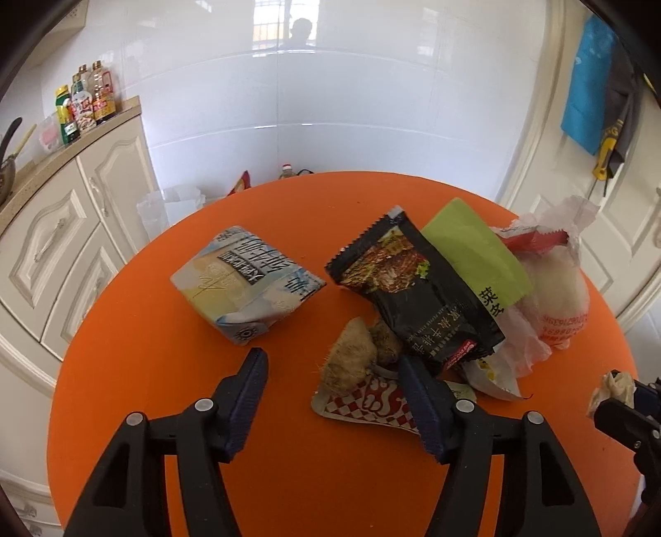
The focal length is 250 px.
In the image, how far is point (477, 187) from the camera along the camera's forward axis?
34.17 inches

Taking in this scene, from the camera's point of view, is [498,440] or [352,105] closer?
[498,440]

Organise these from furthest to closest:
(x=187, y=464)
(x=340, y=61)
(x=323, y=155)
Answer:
(x=323, y=155) > (x=340, y=61) > (x=187, y=464)

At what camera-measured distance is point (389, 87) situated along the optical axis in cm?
66.3

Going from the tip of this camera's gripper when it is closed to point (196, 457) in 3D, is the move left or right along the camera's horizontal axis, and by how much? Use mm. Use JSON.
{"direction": "left", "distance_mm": 35}

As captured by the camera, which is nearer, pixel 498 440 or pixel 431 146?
pixel 498 440

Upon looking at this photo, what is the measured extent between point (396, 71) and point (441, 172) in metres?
0.415

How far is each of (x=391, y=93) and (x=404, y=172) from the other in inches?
12.27

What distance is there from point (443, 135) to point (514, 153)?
318 millimetres

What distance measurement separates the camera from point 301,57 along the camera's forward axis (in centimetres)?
61.1

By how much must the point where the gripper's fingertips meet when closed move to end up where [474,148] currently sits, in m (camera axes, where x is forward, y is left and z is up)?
(0.628, -0.543, 0.507)

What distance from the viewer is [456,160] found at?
2.657 feet

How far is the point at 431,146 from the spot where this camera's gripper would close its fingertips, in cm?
91.0

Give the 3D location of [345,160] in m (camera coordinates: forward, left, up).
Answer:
(0.882, -0.063, 0.426)

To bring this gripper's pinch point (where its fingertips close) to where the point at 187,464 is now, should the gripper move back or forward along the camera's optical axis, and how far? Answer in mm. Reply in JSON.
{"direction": "back", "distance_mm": 85}

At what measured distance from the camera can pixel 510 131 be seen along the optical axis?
666mm

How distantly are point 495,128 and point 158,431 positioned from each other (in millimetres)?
1085

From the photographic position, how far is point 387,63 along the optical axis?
60.1cm

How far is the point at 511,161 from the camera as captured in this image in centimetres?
75.0

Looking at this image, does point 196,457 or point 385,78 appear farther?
point 385,78

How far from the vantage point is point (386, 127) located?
0.769m

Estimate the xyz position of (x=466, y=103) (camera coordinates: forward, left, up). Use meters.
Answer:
(0.645, -0.478, 0.593)

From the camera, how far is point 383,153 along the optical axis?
2.773 ft

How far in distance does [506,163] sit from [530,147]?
14.2 centimetres

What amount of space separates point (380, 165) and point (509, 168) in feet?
1.773

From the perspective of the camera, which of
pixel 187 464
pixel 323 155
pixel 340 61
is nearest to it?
pixel 187 464

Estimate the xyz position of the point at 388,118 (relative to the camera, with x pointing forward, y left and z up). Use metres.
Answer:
(0.746, -0.206, 0.537)
